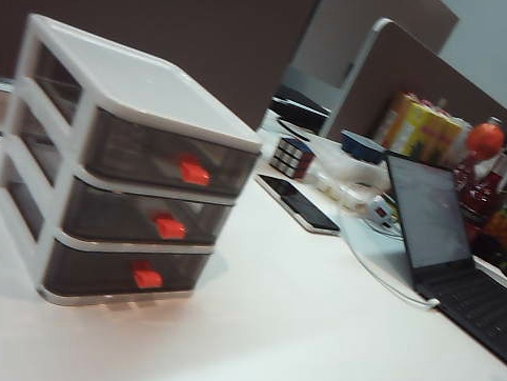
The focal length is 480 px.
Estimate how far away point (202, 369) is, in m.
0.362
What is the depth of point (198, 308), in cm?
42.6
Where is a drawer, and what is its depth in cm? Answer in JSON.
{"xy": [101, 215], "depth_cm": 32.9}
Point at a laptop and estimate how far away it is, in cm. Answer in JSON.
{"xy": [475, 301], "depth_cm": 78.0}
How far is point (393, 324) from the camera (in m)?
0.594
